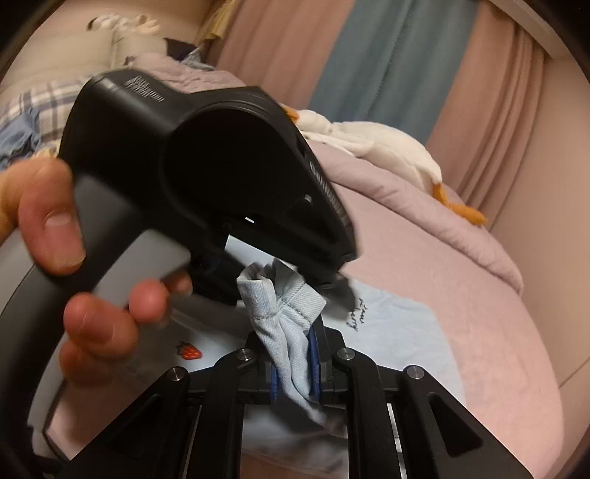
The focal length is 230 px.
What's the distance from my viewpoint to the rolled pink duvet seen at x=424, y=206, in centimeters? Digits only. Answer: 57.2
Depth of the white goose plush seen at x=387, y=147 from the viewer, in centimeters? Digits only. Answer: 67.6
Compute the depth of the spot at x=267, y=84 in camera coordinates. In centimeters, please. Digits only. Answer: 119.6
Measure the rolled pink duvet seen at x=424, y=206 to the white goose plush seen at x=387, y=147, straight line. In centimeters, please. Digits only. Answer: 25.2
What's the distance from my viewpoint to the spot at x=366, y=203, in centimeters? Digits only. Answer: 56.3
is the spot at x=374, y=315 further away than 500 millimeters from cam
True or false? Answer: False
